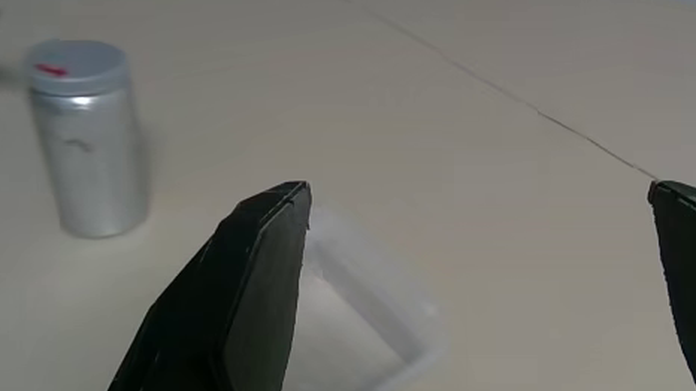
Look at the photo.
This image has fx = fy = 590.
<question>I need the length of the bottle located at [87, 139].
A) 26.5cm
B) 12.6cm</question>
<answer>B)</answer>
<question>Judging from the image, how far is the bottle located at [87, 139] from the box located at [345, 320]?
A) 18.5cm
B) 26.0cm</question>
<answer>A)</answer>
